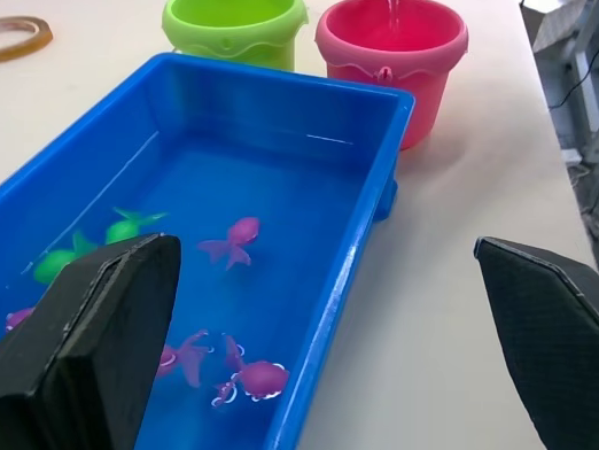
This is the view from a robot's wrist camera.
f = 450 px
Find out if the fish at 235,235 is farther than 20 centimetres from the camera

Yes

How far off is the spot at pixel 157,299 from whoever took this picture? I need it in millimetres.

84 millimetres

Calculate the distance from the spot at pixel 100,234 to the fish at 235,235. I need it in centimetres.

9.0 centimetres

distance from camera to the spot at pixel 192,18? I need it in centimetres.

40.2 centimetres

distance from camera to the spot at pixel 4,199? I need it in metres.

0.244 metres

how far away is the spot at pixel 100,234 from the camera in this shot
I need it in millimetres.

300 millimetres

